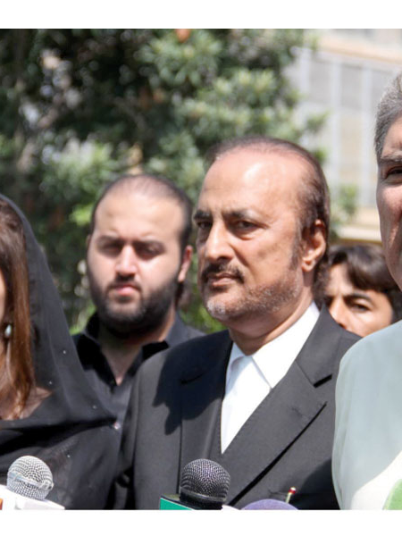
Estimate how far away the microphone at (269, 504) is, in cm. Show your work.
Opposite edges: (240, 509), (297, 509)
Real span parallel to the image plane ~ 14.8 cm
Apparent span = 297 - 240 = 57 px
Focal length ~ 840 px
Depth = focal length * real span / apparent span = 840 * 14.8 / 57 = 218.1 cm
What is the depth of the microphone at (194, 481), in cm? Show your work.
Opposite edges: (160, 497), (227, 496)
Real span parallel to the image plane ~ 16.6 cm
Apparent span = sqrt((227 - 160)**2 + (497 - 496)**2) = 67 px
Depth = focal length * real span / apparent span = 840 * 16.6 / 67 = 208.1 cm
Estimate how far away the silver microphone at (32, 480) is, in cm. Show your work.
Opposite edges: (5, 482), (53, 482)
Real span parallel to the image plane ~ 14.0 cm
Apparent span = 53 - 5 = 48 px
Depth = focal length * real span / apparent span = 840 * 14.0 / 48 = 245.0 cm
